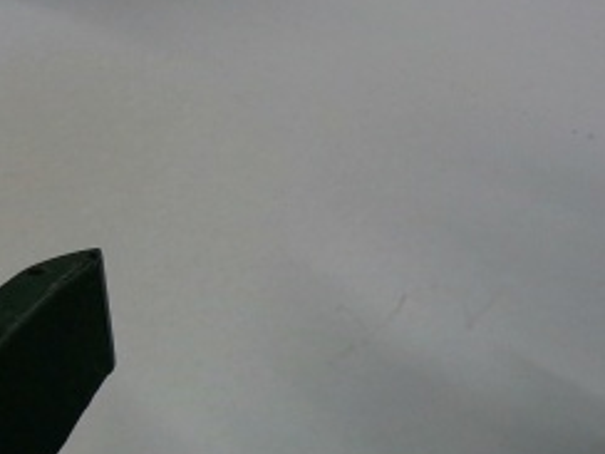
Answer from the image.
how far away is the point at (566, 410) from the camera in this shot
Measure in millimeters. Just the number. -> 116
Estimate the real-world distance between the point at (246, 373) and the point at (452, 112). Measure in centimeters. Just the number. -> 11.0
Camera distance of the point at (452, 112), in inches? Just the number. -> 7.2
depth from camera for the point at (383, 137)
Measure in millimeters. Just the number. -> 185
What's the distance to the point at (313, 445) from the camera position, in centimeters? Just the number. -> 12.5
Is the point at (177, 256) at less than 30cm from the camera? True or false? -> true
